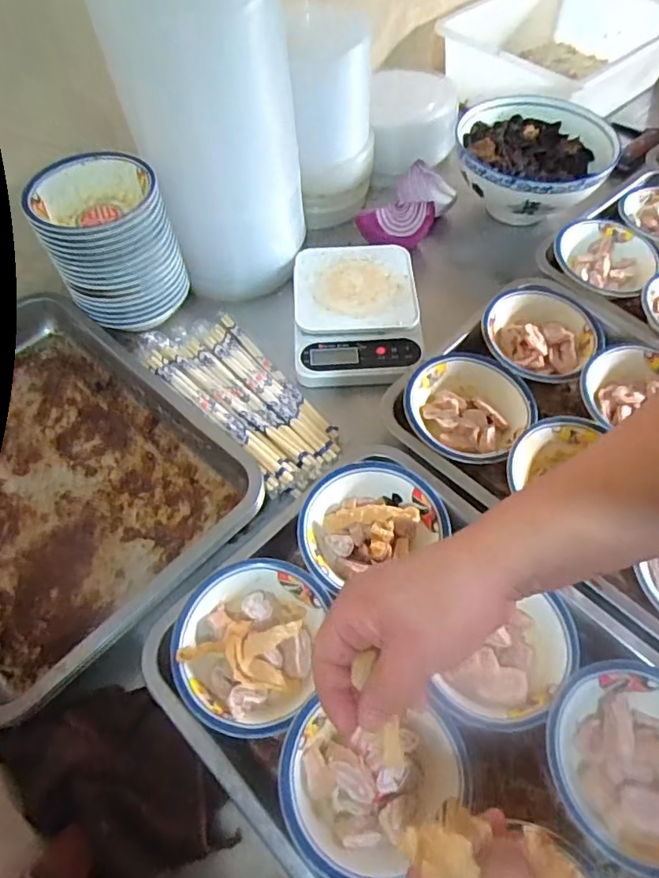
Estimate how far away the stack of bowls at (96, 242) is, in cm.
61.8
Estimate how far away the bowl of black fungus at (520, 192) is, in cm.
73.6
